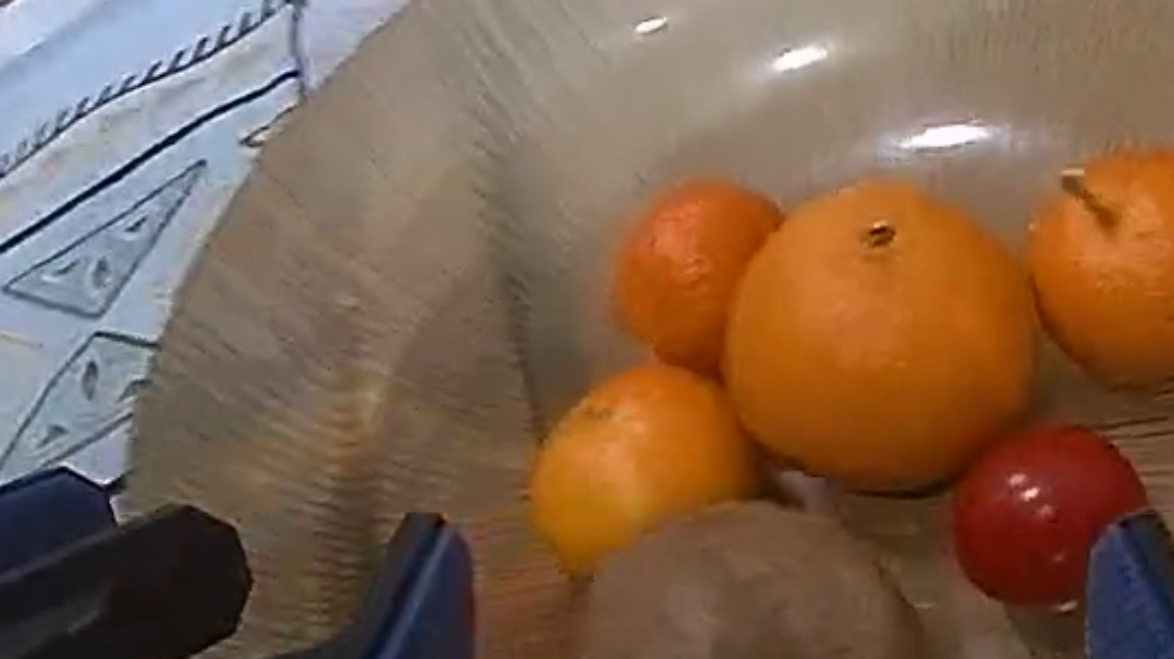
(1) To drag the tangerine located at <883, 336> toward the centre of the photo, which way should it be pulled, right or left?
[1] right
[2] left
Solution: 2
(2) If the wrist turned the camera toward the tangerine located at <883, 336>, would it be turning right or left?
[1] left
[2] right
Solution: 2
